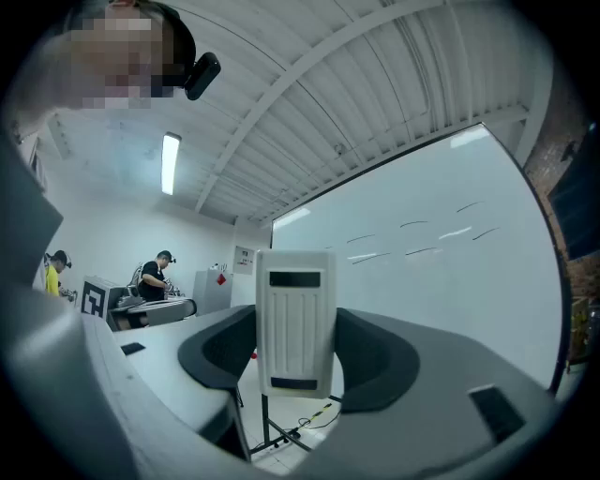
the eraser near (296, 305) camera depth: 8.6 cm.
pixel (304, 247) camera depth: 57.7 cm.
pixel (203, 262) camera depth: 204.5 cm.
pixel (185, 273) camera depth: 182.8 cm.
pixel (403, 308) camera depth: 28.3 cm.
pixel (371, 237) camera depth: 38.9 cm.
